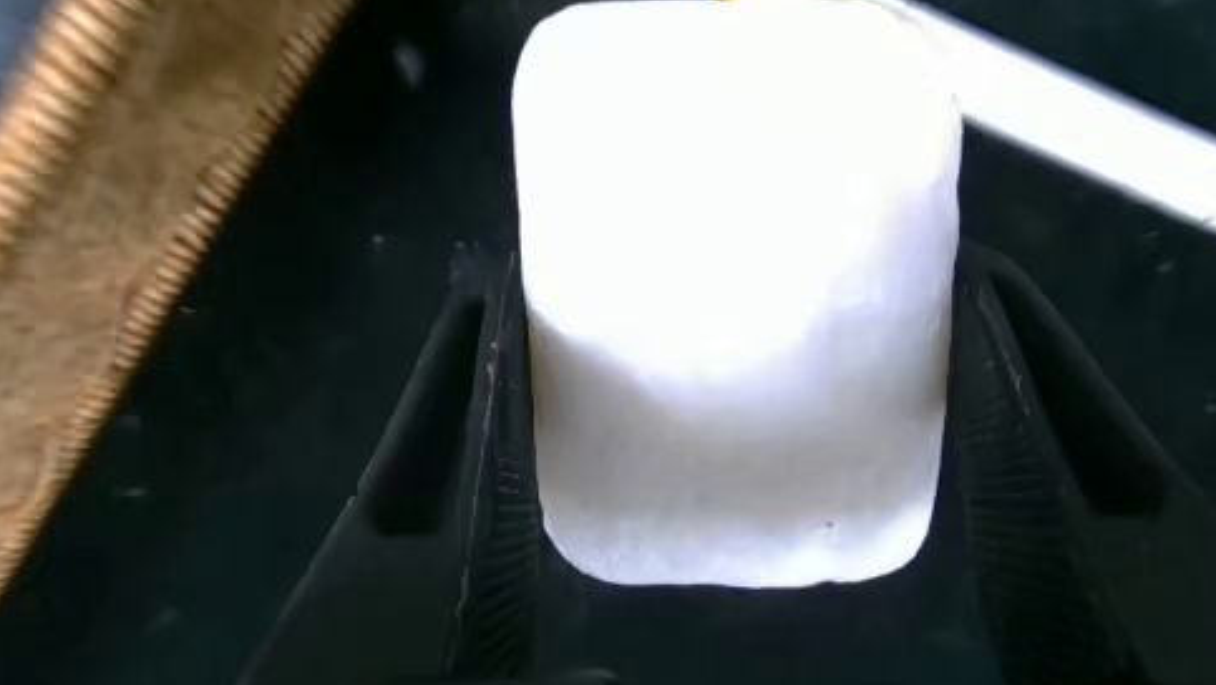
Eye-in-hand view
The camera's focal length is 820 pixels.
<question>Work out how long the white soap bar at pixel (738,127) is. In cm, please. Just the number.</question>
<answer>7.8</answer>
<question>The white soap bar at pixel (738,127): how wide? In cm, please. Just the number.</question>
<answer>5.5</answer>
